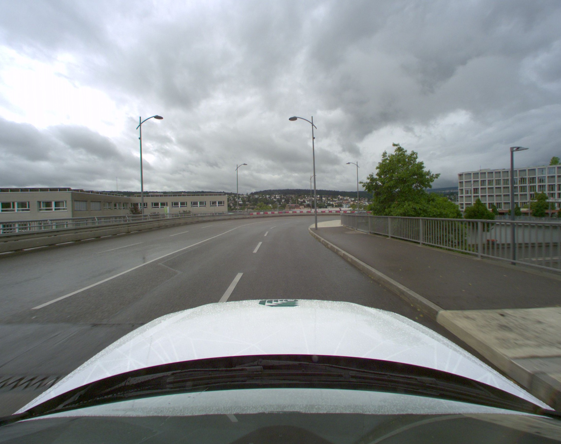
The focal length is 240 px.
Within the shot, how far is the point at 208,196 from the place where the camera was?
215 ft

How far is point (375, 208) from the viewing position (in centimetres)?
1476

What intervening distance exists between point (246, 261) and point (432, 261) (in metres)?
4.98

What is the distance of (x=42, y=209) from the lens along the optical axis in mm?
36692

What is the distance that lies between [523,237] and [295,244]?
5294 centimetres

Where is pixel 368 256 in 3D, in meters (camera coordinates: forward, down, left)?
(7.09, 0.98, -2.54)

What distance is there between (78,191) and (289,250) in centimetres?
4922

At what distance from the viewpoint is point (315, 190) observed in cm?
1830

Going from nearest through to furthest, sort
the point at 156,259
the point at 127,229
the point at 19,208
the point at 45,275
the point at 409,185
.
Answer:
the point at 45,275 → the point at 156,259 → the point at 409,185 → the point at 127,229 → the point at 19,208

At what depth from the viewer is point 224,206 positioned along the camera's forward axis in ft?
220

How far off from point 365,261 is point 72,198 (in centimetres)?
4689

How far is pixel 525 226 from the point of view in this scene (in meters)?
43.3

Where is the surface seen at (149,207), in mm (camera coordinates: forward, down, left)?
(62167, -3944, 34341)

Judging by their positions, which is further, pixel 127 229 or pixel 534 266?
pixel 534 266

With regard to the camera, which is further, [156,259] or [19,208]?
[19,208]

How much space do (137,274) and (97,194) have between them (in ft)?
167

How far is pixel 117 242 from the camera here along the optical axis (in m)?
12.1

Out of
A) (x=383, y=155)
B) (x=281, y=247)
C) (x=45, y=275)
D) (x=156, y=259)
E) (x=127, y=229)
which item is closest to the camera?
(x=45, y=275)

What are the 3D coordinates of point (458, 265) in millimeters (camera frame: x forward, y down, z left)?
(5600, 973, -4045)

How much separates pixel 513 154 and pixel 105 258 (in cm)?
1625

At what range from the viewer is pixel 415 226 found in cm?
919

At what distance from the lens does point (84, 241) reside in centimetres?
1212

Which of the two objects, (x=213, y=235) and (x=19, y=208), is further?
(x=19, y=208)
